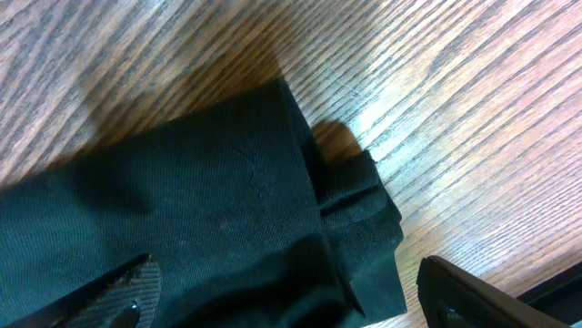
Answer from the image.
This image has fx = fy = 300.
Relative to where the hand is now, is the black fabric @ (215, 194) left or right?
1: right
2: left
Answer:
2
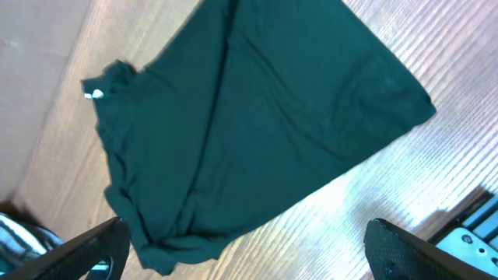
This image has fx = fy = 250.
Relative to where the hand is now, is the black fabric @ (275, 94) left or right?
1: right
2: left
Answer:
1
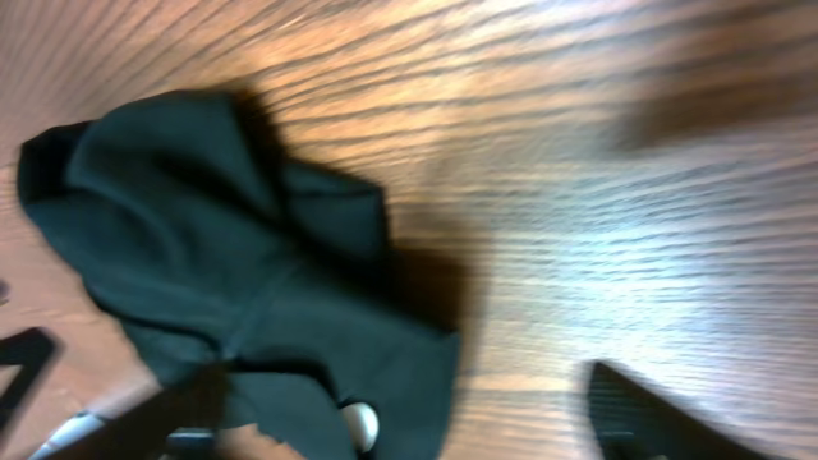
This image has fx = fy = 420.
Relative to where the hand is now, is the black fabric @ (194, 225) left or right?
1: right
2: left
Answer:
2
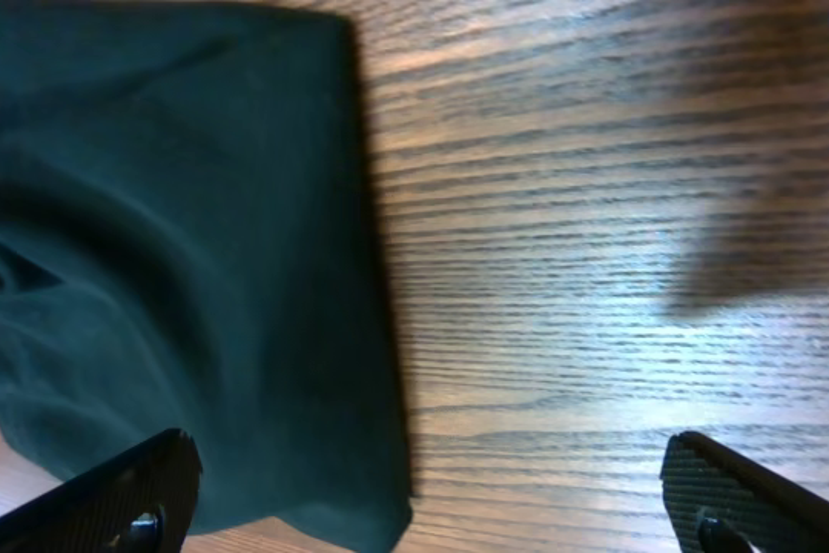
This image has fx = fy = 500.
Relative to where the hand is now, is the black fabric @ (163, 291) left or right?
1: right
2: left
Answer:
2
